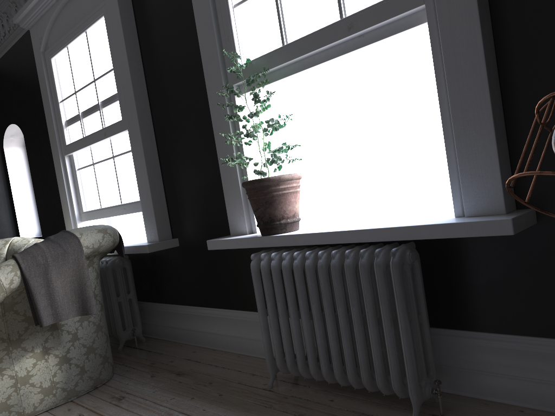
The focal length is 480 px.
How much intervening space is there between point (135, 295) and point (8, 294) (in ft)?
5.17

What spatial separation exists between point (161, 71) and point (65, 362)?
7.53 feet

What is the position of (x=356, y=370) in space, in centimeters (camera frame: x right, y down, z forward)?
(41, 79, 248)

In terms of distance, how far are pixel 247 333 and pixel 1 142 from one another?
204 inches

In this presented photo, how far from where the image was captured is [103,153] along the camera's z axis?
4.66 m

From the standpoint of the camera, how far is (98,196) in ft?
16.0

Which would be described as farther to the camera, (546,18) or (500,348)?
(500,348)

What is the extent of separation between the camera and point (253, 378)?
122 inches

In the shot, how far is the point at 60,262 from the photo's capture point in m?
3.02

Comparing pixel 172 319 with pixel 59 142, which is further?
pixel 59 142

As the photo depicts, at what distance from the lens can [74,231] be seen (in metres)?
3.20

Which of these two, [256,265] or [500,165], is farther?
[256,265]

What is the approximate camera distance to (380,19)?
7.74 feet

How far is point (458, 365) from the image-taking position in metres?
2.44

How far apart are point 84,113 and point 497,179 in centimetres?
397

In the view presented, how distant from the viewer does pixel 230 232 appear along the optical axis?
3565 millimetres

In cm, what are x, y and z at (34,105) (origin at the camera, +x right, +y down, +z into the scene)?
(-289, -133, 572)

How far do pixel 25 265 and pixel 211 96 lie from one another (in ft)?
5.19

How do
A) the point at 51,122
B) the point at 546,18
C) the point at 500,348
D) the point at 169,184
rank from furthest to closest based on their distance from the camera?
1. the point at 51,122
2. the point at 169,184
3. the point at 500,348
4. the point at 546,18

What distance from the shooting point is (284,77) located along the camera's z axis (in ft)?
9.53

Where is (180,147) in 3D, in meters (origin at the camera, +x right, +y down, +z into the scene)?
(-0.77, -0.56, 3.83)

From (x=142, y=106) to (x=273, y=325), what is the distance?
7.33 ft

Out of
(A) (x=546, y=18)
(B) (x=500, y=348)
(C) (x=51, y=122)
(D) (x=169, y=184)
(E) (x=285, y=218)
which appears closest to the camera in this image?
(A) (x=546, y=18)
